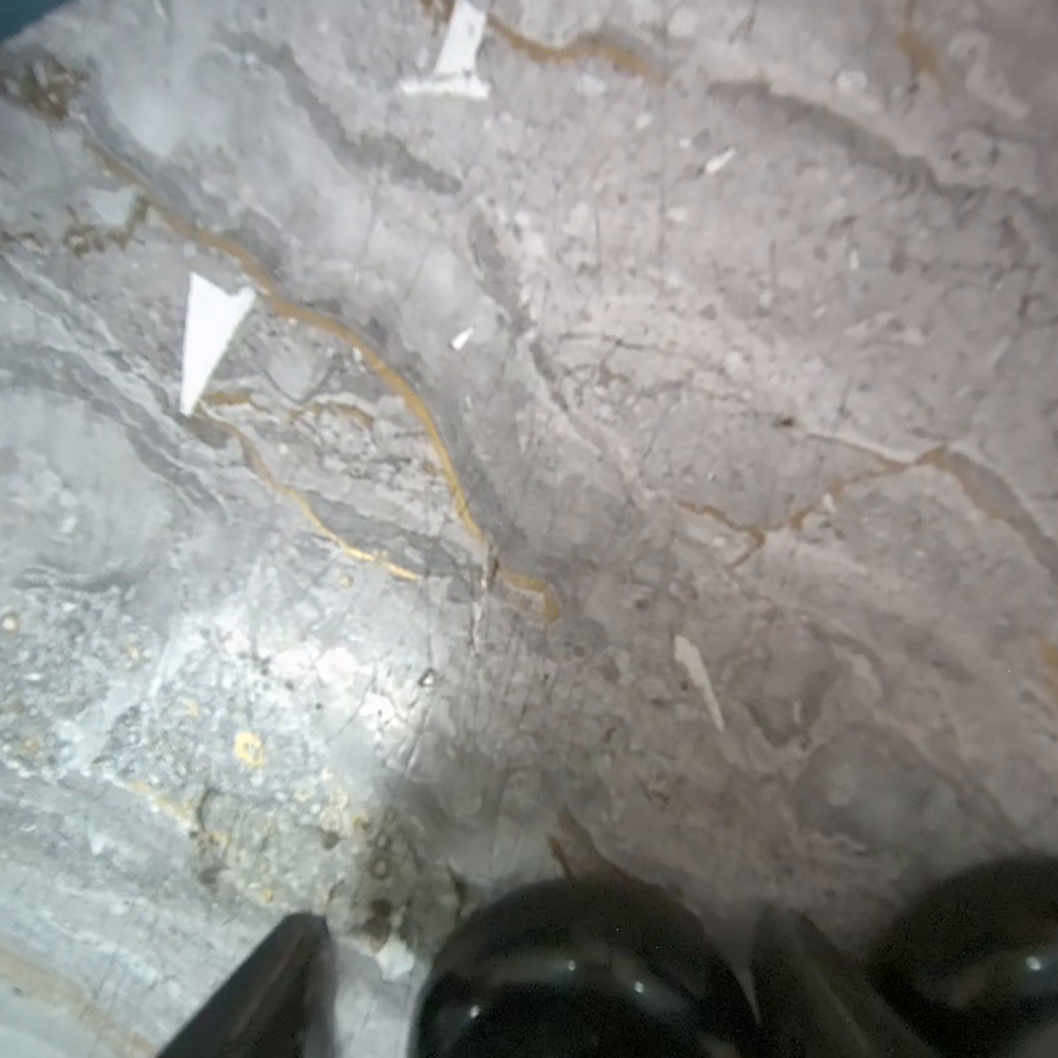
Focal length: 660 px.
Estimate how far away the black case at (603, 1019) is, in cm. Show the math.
True size ≈ 4.5 cm
Opposite edges: (414, 1019), (754, 1019)
Size in the image = 754 − 414 = 340 px
Distance = focal length × true size ÷ size in the image = 660 × 4.5 ÷ 340 = 8.7 cm
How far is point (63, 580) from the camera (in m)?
0.105
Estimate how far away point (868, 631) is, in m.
0.087
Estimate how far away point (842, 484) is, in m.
0.085
